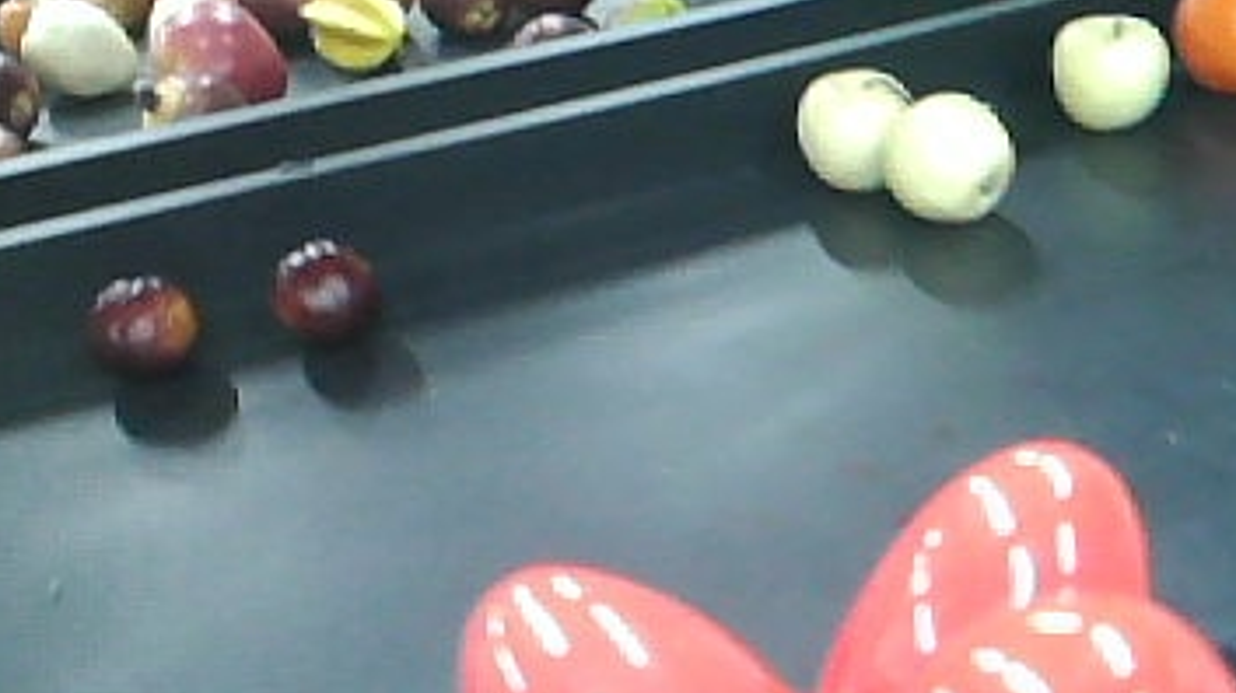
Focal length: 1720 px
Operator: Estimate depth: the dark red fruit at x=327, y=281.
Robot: about 104.2 cm
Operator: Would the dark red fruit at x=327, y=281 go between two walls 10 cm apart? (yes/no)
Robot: yes
